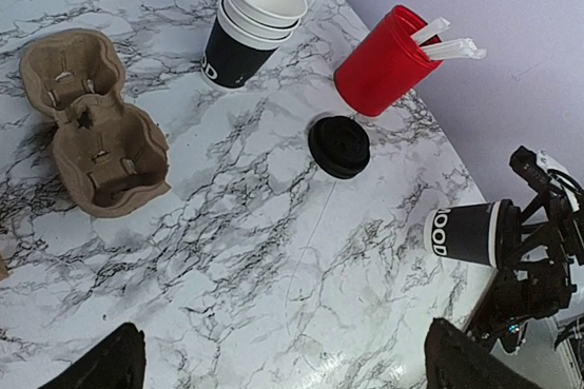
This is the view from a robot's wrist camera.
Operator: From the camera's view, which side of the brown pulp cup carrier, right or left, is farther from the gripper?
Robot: left
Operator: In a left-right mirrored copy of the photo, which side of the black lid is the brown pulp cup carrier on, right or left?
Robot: right
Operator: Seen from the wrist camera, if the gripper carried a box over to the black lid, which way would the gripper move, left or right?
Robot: right
